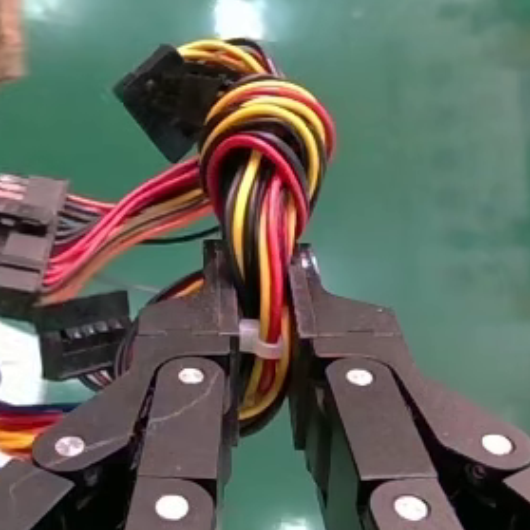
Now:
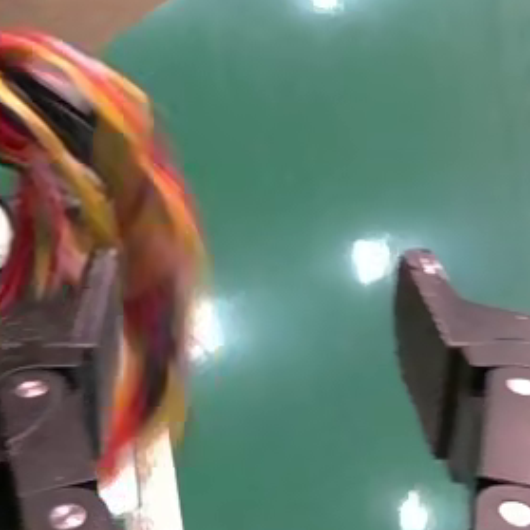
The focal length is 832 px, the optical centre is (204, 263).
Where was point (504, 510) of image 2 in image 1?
on the gripper
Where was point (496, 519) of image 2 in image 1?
on the gripper
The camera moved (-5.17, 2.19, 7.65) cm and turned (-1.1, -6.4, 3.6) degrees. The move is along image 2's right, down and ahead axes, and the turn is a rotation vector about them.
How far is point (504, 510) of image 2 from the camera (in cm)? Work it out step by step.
Match in image 1: it moves with the camera, so can't triangulate
Depth: about 9.2 cm
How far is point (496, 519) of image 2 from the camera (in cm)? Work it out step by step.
Match in image 1: it moves with the camera, so can't triangulate
Depth: about 9.0 cm
